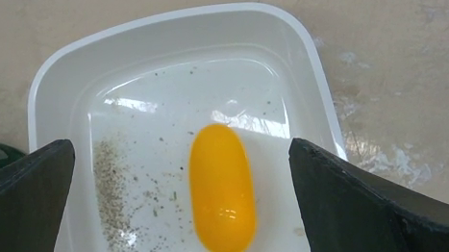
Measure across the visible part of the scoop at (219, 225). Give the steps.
Real span ≈ 5.9 cm
Opposite edges: (194, 228), (257, 222)
Span in pixels = √((257 - 194)² + (228 - 222)²) = 63 px
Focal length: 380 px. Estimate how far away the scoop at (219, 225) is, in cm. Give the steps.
Depth = focal length · real span / span in pixels = 380 · 5.9 / 63 = 35.6 cm
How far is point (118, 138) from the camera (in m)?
0.423
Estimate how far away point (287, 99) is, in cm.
39.5
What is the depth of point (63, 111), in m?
0.417
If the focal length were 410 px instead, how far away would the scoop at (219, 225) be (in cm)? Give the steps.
Depth = focal length · real span / span in pixels = 410 · 5.9 / 63 = 38.4 cm
